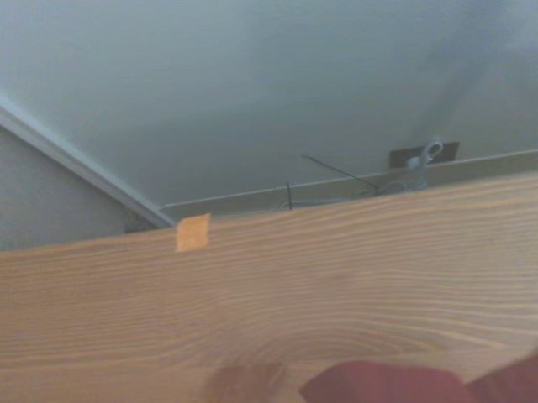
**Do you know how wide the small orange tape square at 193,228 is? Give it in centimetres. No need to be exact.**
2 centimetres

**Depth reading at the small orange tape square at 193,228?
Options: 60 centimetres | 33 centimetres**
33 centimetres

